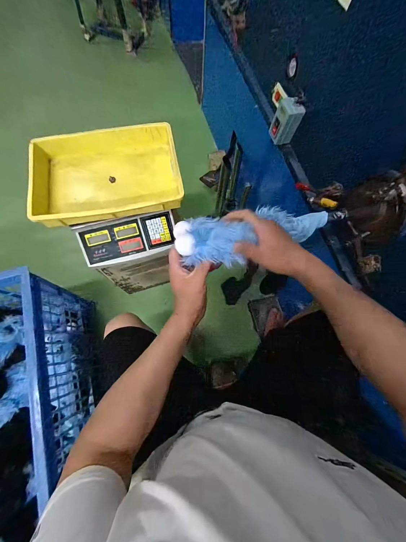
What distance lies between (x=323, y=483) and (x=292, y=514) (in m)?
0.049

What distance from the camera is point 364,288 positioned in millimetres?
529

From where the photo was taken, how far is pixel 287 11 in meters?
0.600

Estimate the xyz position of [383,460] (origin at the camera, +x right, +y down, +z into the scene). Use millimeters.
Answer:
(314, 331, 390)

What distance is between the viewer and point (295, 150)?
0.656m

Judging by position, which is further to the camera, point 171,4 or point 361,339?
point 171,4

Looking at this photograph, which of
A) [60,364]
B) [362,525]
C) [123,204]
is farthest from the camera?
[60,364]

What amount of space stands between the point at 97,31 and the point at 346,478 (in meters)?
2.523

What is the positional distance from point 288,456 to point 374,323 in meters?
0.198

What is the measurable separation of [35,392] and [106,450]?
344 millimetres

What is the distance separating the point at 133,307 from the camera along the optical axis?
1.121m

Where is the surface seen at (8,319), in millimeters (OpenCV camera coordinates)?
(-651, 161, 749)

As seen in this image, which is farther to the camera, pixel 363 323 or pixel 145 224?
pixel 145 224

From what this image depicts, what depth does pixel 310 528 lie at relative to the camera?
0.177m

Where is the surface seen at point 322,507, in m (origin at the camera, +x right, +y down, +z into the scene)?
(0.102, 0.202, 0.191)

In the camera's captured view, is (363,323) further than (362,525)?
Yes

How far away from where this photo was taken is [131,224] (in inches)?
24.01

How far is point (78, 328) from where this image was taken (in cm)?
84.2

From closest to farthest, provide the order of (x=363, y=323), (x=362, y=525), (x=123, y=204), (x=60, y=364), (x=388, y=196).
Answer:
1. (x=362, y=525)
2. (x=363, y=323)
3. (x=388, y=196)
4. (x=123, y=204)
5. (x=60, y=364)

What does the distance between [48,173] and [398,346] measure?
83.8 cm

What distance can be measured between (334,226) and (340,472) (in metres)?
0.495

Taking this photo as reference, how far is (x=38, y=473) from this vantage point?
0.483 m

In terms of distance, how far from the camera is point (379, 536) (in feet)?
0.555
